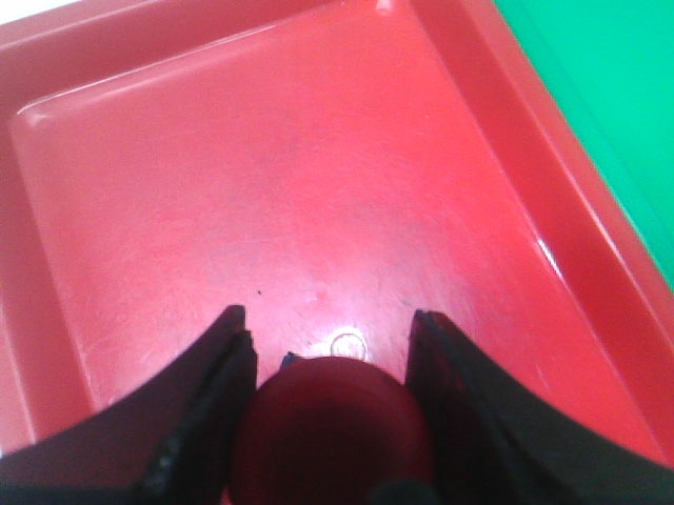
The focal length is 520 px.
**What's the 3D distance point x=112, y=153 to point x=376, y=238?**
0.134 m

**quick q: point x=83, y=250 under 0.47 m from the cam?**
Yep

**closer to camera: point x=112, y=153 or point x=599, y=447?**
Point x=599, y=447

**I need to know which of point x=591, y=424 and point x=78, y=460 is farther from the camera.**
Point x=591, y=424

